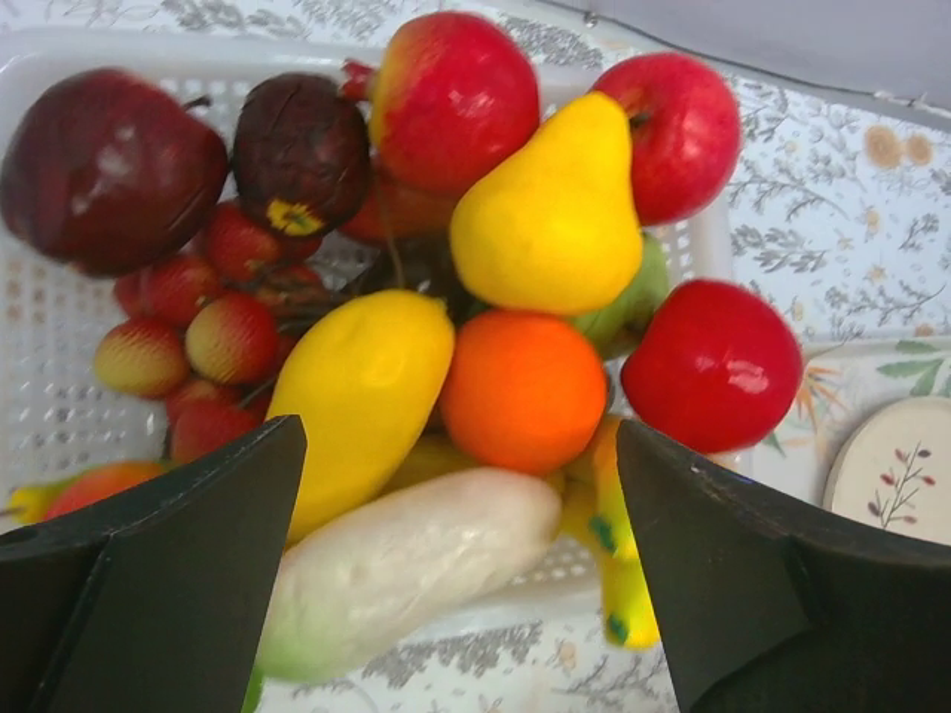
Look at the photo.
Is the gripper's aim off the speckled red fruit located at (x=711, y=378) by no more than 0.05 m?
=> No
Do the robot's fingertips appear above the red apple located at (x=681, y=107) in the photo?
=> No
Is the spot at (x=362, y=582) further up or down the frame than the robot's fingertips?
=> Down
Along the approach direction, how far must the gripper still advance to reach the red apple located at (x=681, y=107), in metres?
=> 0.162 m
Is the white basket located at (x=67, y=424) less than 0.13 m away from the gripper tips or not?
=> No
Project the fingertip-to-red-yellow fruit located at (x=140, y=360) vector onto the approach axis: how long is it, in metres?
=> 0.079 m
